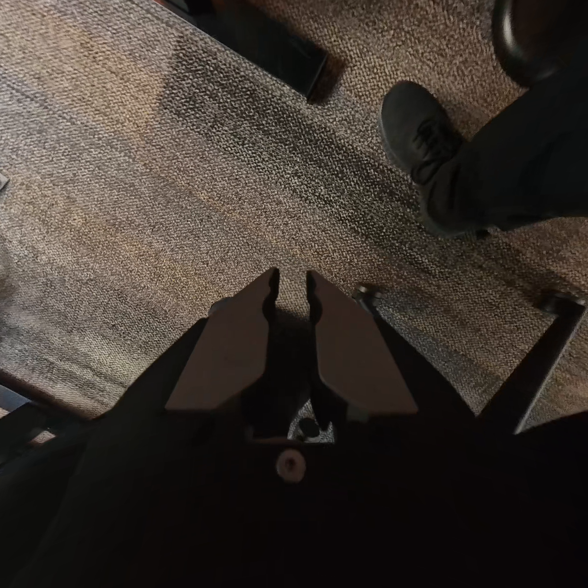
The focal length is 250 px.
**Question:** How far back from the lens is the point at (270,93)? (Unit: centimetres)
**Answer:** 49

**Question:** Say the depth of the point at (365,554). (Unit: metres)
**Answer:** 0.04

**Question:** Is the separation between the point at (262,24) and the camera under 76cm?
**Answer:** yes

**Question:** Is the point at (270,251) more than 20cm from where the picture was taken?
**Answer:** yes

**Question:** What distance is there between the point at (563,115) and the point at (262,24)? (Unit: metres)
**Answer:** 0.49

